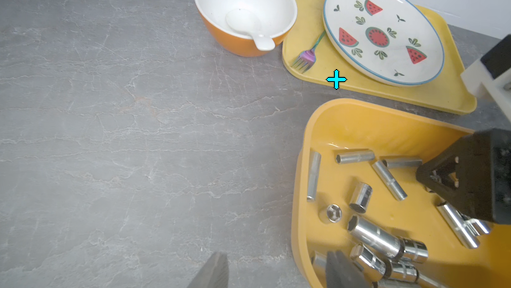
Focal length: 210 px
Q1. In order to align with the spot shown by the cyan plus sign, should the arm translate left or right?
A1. Right

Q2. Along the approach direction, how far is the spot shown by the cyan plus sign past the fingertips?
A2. 23.5 cm

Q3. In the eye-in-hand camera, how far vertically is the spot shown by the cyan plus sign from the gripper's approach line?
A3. 2.6 cm up

